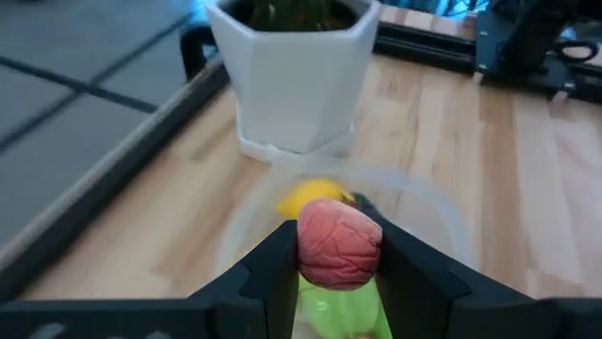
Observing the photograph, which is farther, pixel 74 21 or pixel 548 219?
pixel 74 21

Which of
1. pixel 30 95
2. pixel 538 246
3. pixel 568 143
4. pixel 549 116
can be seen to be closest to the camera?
pixel 538 246

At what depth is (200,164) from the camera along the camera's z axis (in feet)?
1.100

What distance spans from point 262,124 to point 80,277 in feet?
0.631

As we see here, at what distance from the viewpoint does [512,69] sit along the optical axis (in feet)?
1.468

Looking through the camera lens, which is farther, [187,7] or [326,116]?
[187,7]

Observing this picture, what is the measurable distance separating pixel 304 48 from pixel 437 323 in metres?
0.214

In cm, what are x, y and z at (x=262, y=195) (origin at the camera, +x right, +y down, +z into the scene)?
(-3.1, 2.1, 26.4)

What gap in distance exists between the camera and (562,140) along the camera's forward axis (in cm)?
39.0

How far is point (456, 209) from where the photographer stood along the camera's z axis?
1.020 ft

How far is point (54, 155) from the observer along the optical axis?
1486mm

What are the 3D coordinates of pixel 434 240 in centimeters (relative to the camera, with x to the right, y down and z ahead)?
(11.8, 6.3, 28.7)

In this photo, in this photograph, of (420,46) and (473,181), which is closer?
(473,181)

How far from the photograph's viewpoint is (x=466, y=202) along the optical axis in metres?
0.317

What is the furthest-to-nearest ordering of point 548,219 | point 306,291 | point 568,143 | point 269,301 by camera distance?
point 568,143, point 548,219, point 306,291, point 269,301

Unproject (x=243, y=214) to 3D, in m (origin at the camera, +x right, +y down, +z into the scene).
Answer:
(-0.044, 0.034, 0.247)

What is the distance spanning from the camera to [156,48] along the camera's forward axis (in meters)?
2.193

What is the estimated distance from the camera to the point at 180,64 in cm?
206.3

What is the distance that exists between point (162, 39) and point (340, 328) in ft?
8.206

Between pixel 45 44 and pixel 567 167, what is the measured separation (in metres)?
2.810

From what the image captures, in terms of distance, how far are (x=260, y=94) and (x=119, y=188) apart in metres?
0.159

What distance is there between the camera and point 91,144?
1543 millimetres

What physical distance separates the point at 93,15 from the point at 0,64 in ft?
2.518
